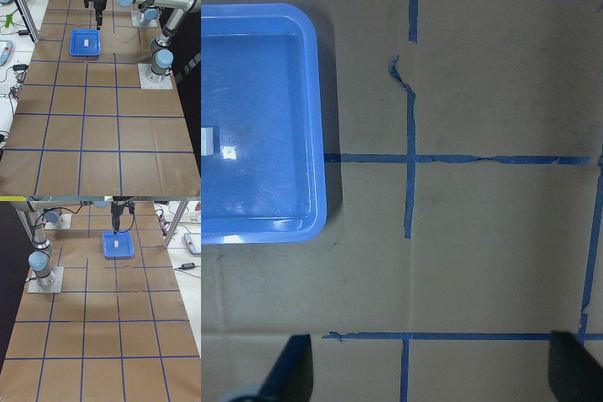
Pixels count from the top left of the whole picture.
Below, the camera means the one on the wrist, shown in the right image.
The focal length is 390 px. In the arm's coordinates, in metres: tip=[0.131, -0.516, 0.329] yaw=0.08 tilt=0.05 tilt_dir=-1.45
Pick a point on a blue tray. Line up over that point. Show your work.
Blue tray: pixel (316, 126)
Going straight down, the gripper lands at: (409, 209)
Gap right in the picture ≈ -0.103 m
Gap up in the picture ≈ 0.102 m
Picture right, in the arm's axes = (cos(yaw), sin(yaw)) = (cos(0.08), sin(0.08)) = (0.997, 0.080)
Picture up, in the arm's axes = (-sin(yaw), cos(yaw)) = (-0.080, 0.997)
Move = gap right × picture right + gap up × picture up = -0.103 × (0.997, 0.080) + 0.102 × (-0.080, 0.997) = (-0.111, 0.093) m
New position = tip + move = (0.131, -0.516) + (-0.111, 0.093) = (0.020, -0.423) m
Distance to move = √((-0.111)² + 0.093²) = 0.145 m
Lined up already (within 0.02 m)? 0.145 ≥ 0.02, so no
